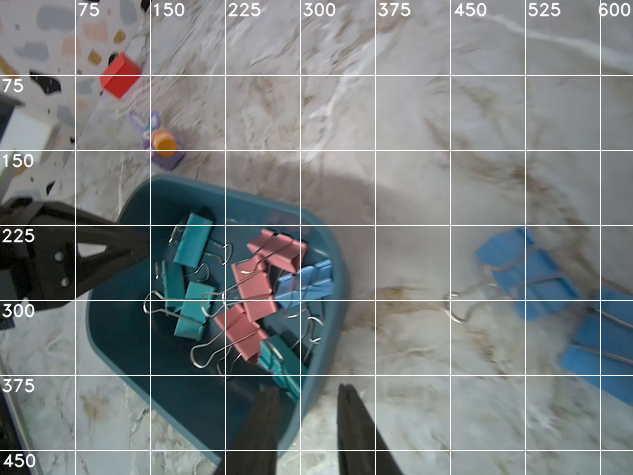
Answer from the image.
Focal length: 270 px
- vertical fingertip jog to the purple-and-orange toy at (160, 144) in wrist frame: 3.9 cm up.
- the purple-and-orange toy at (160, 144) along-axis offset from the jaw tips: 28.1 cm.
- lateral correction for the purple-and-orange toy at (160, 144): 18.0 cm left.
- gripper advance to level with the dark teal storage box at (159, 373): 10.6 cm.
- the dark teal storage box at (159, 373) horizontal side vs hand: Left.
